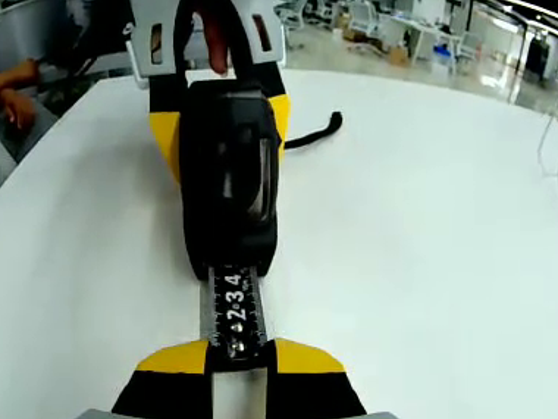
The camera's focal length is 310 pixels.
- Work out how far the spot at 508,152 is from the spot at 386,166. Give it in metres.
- Looks like 0.233 metres.
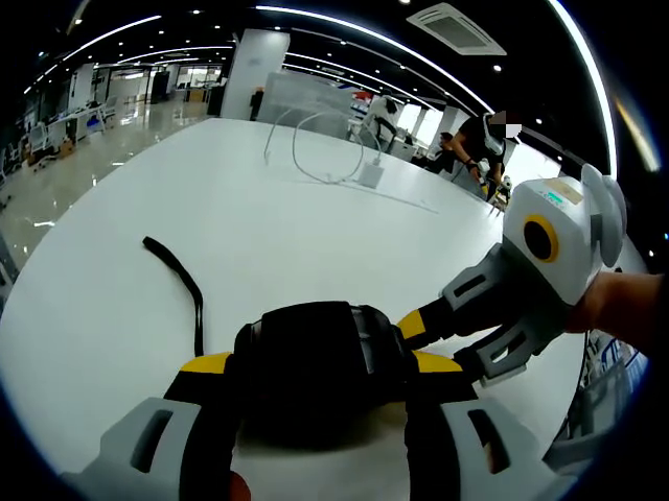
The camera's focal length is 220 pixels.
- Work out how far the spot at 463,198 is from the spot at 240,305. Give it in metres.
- Looks like 1.109 metres.
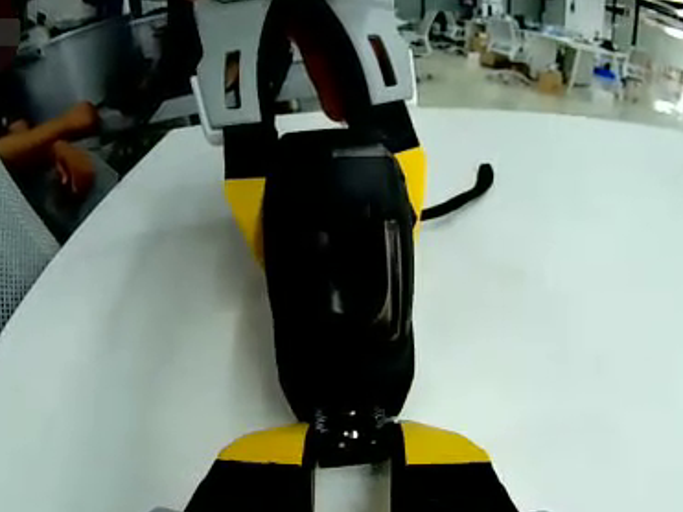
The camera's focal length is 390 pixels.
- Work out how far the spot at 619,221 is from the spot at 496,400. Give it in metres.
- Looks like 0.196 metres.
